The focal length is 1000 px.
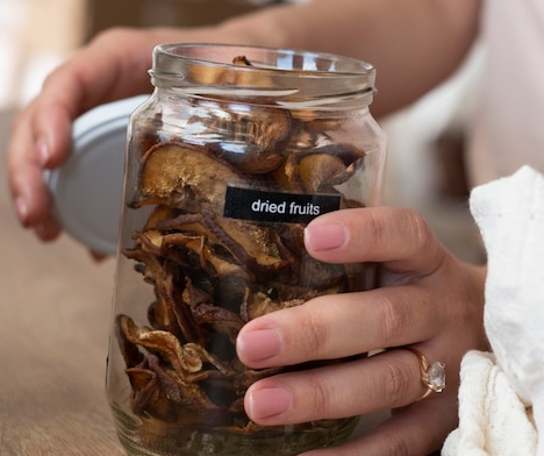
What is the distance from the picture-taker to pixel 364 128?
20.7 inches

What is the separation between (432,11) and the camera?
1.14 meters

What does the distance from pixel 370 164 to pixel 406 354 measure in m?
0.10

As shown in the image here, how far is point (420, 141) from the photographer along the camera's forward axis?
2921 mm

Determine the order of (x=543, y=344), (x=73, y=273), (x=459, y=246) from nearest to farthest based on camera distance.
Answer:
(x=543, y=344) → (x=73, y=273) → (x=459, y=246)

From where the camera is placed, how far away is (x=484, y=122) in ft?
3.88

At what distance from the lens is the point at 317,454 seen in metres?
0.50

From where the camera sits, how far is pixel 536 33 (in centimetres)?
102

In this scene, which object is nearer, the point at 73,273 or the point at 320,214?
the point at 320,214

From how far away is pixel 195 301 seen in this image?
0.47 meters

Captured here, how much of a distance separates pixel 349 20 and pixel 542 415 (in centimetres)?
67

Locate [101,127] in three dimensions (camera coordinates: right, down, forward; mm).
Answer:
(-119, -71, 705)

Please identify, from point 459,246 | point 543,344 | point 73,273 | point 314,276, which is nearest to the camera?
point 543,344

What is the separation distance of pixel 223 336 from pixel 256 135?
96 mm

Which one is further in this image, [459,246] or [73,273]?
[459,246]

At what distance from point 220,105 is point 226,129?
0.05ft

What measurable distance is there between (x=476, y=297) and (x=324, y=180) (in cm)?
14

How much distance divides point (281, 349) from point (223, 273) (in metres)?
0.04

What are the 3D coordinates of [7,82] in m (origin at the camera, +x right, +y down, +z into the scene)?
(-1.21, -0.67, 4.59)

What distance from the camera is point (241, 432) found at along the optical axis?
489 mm

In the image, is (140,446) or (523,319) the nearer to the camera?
(523,319)

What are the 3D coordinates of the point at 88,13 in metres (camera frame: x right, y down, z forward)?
(-0.73, -0.86, 4.01)

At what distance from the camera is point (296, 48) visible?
36.9 inches
